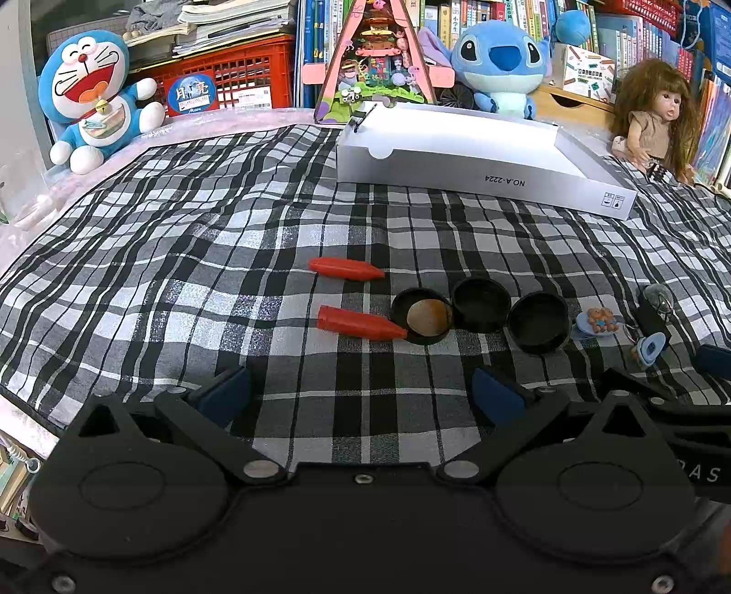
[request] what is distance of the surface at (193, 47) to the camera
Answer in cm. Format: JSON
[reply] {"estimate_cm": 42.0}
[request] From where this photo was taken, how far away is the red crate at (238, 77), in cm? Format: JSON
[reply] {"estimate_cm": 48.1}
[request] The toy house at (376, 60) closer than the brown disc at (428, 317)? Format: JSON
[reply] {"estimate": false}
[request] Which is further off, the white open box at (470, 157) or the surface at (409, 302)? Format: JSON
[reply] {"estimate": "white open box at (470, 157)"}
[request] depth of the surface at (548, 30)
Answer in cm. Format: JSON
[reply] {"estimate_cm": 44.6}
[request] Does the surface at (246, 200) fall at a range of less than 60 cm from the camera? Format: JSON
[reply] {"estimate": true}
